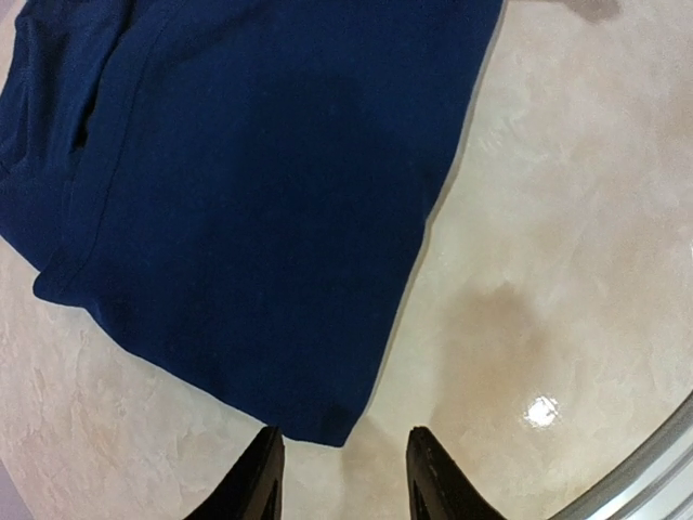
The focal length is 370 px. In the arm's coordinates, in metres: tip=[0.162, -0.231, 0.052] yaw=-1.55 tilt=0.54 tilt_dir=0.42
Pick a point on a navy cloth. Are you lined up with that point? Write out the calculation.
Navy cloth: pixel (224, 168)
Where the gripper would land: (373, 392)
Offset right in the image ≈ -0.065 m
Offset up in the image ≈ 0.094 m
Image right, in the arm's axes = (cos(yaw), sin(yaw)) = (cos(-1.55), sin(-1.55)) = (0.021, -1.000)
Image up, in the arm's axes = (-sin(yaw), cos(yaw)) = (1.000, 0.021)
Move = offset right · image right + offset up · image up = -0.065 · (0.021, -1.000) + 0.094 · (1.000, 0.021) = (0.093, 0.067) m
New position = tip + move = (0.162, -0.231) + (0.093, 0.067) = (0.255, -0.164) m
Distance to move = √(0.093² + 0.067²) = 0.115 m
Lined up (within 0.02 m)? 0.115 ≥ 0.02, so no
